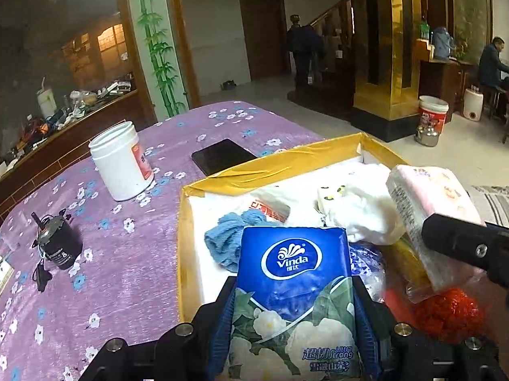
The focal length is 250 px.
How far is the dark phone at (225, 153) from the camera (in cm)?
41.0
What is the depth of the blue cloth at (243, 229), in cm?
20.7
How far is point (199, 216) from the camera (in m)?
0.27
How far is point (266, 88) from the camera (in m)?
3.87
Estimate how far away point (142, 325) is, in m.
0.18
